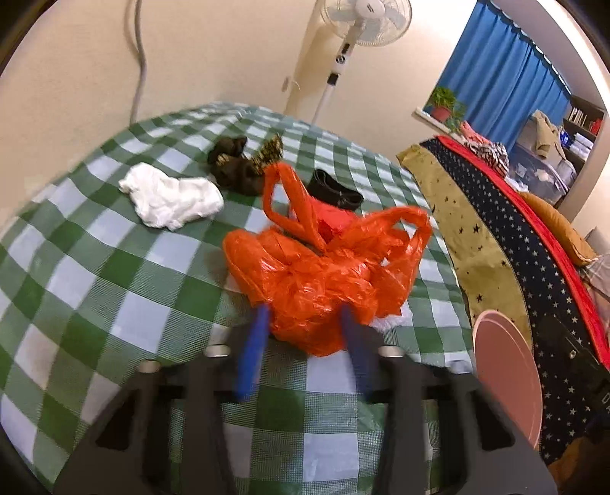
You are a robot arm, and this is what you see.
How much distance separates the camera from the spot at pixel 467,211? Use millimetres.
537

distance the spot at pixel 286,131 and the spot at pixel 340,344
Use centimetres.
38.5

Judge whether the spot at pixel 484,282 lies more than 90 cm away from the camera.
no

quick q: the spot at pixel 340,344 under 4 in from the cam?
no

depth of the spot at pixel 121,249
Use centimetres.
13.0

